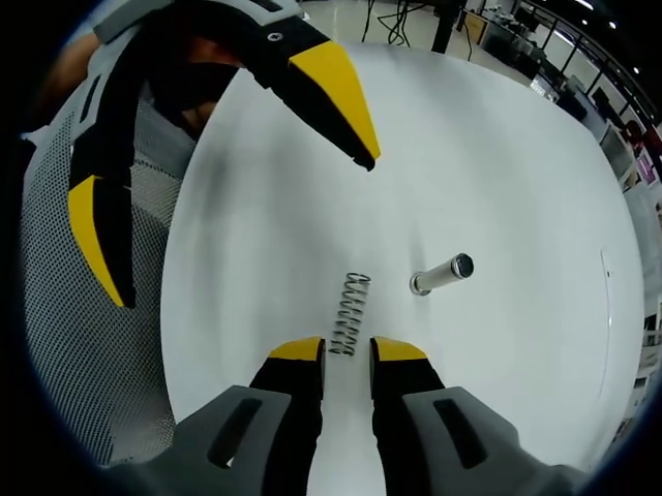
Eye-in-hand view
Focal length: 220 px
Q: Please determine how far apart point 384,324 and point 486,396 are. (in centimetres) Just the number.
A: 10.8
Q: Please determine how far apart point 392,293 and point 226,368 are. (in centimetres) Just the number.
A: 12.4
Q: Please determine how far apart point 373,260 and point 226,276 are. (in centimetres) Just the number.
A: 10.3
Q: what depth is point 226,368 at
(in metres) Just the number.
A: 0.117
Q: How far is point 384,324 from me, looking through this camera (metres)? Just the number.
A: 0.130
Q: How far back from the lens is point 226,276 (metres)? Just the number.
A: 0.139
